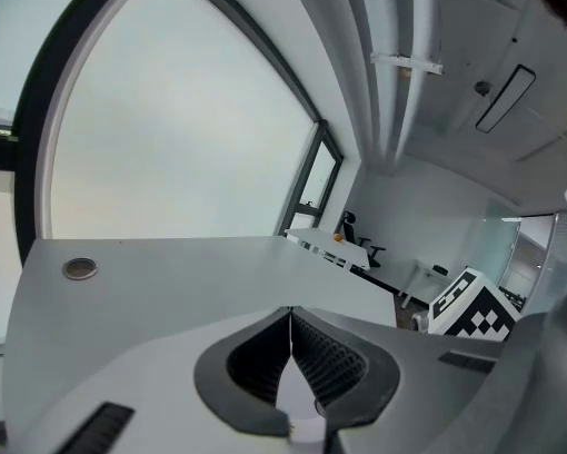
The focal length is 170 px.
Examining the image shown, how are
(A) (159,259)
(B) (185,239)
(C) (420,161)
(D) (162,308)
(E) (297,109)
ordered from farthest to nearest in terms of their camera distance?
(C) (420,161) → (E) (297,109) → (B) (185,239) → (A) (159,259) → (D) (162,308)

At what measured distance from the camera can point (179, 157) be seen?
2.148 feet

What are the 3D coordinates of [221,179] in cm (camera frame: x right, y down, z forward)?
(-35.0, -26.6, 90.2)

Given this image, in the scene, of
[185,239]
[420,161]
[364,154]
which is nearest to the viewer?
[185,239]

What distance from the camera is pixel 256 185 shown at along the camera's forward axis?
115.3 centimetres

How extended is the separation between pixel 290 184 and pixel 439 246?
109.04 inches

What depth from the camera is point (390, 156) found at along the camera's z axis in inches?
77.92

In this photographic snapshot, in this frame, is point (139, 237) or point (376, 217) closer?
point (139, 237)

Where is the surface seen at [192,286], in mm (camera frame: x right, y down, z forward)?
(-170, 111, 285)

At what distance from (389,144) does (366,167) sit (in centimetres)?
101.8

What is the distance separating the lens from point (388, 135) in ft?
4.700

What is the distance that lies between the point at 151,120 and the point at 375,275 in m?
3.382

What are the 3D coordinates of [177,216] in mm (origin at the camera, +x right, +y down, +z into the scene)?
(-530, -51, 763)

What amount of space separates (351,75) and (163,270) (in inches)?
60.21

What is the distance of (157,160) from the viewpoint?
1.901ft

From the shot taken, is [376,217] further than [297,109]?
Yes

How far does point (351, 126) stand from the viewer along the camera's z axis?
50.17 inches

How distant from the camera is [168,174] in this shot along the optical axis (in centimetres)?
64.3

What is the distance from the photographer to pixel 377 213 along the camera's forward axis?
107.43 inches

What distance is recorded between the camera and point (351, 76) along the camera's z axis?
3.019 feet

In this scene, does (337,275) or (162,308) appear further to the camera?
(337,275)

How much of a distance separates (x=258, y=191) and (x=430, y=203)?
9.509 feet

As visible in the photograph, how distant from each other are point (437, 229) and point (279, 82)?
311.5 cm
